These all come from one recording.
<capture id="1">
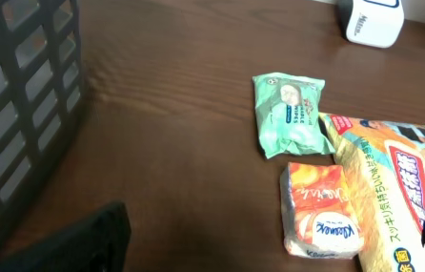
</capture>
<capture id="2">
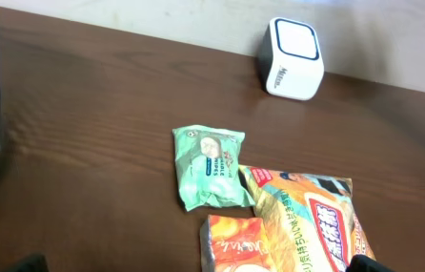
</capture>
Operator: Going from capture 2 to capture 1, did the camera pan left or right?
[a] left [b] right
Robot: a
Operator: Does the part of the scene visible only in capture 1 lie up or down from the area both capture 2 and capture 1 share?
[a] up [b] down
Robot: b
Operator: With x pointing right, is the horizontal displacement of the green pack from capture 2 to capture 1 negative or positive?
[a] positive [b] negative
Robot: a
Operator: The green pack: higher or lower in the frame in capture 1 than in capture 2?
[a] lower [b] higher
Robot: b
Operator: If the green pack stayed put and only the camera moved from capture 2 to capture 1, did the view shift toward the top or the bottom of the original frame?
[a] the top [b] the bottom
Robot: b
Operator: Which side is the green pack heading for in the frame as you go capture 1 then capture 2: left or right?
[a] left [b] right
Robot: a
